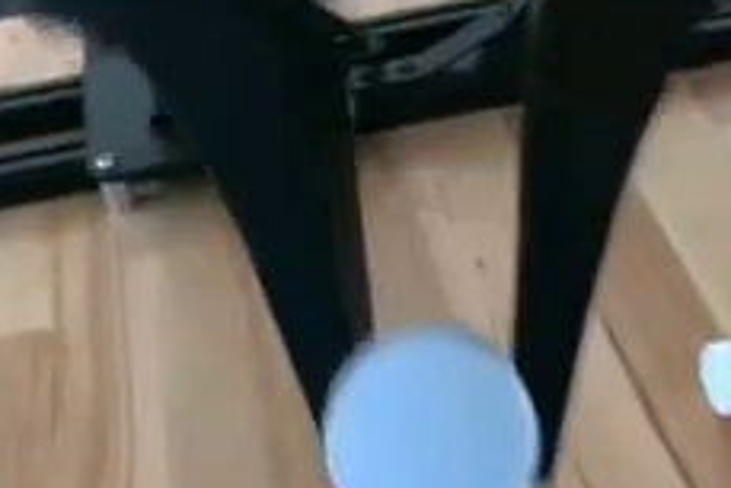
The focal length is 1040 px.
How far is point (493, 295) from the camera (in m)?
0.42
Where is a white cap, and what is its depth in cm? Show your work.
Pixel: (429, 435)
Opposite edges: (324, 436), (537, 436)
Size in the image = 537 − 324 = 213 px
True size ≈ 2.5 cm
Depth = focal length × true size / size in the image = 1040 × 2.5 / 213 = 12.2 cm
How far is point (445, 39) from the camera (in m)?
0.50
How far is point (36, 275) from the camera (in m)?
0.46
